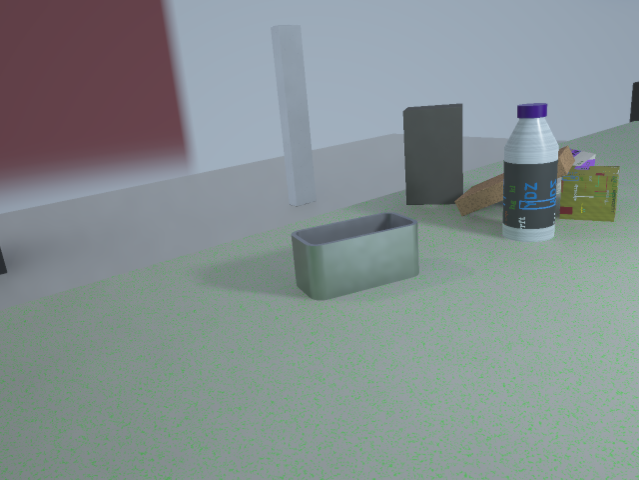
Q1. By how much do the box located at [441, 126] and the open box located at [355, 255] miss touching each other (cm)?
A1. about 23 cm

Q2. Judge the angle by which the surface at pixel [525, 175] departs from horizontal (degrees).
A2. about 90 deg

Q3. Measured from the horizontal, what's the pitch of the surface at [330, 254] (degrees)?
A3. about 90 deg

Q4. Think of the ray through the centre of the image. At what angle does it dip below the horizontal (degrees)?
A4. about 18 deg

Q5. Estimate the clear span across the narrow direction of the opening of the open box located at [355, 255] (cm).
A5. about 5 cm

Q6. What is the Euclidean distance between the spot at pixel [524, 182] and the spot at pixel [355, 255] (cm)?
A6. about 22 cm

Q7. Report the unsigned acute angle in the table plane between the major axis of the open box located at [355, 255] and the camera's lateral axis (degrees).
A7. about 24 deg

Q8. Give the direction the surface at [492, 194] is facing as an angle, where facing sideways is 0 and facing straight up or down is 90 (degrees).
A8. about 0 deg

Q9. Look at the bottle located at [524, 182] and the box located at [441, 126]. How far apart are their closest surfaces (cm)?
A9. about 14 cm

